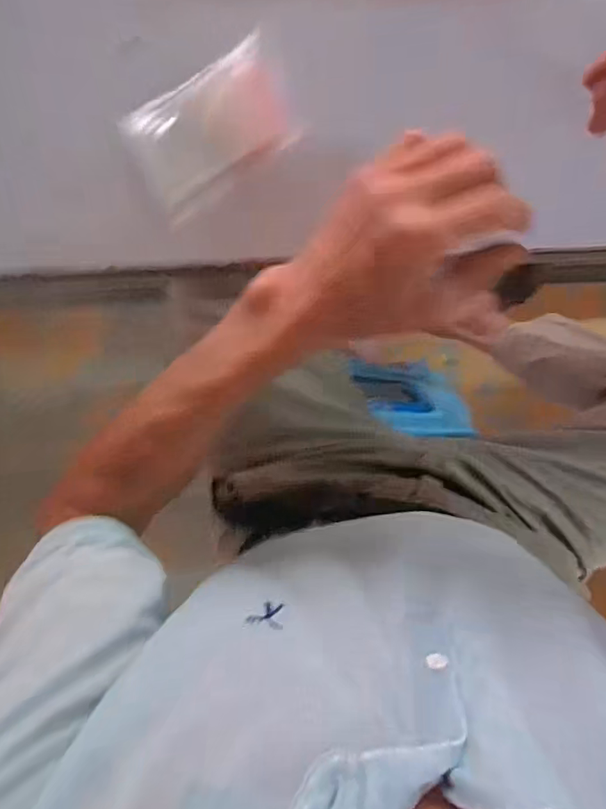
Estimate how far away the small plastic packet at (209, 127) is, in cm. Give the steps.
Edges: (142, 177), (284, 84)
Physical size: about 11.4 cm
Apparent size = sqrt((284 - 142)^2 + (177 - 84)^2) = 170 px
Focal length: about 500 px
Distance from the camera = focal length * physical size / apparent size = 500 * 11.4 / 170 = 33.5 cm
